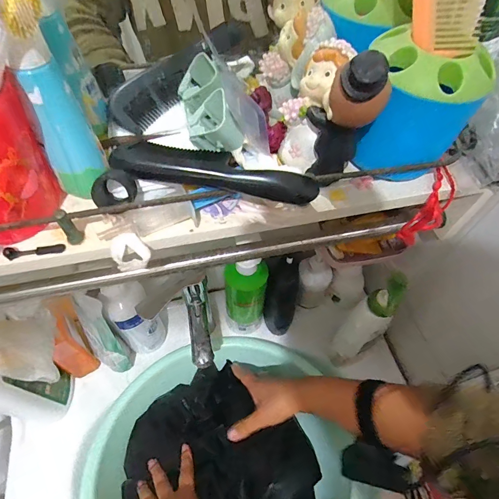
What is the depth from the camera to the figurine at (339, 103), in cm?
26.9
